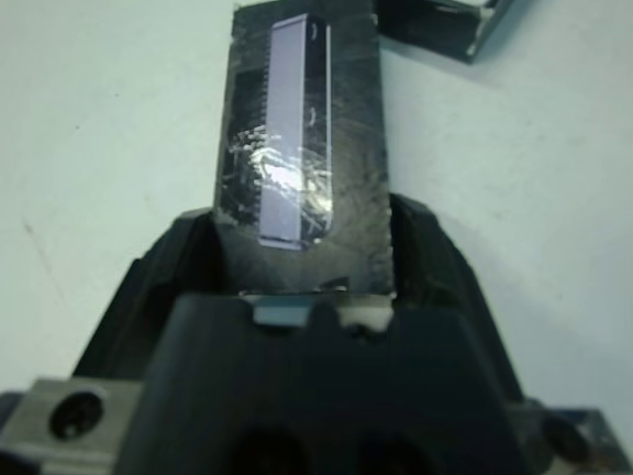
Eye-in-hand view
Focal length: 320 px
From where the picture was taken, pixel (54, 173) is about 152 mm away.
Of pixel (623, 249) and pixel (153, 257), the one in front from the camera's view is pixel (153, 257).
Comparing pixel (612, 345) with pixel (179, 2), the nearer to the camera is pixel (612, 345).
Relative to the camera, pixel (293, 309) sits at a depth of 101 mm.
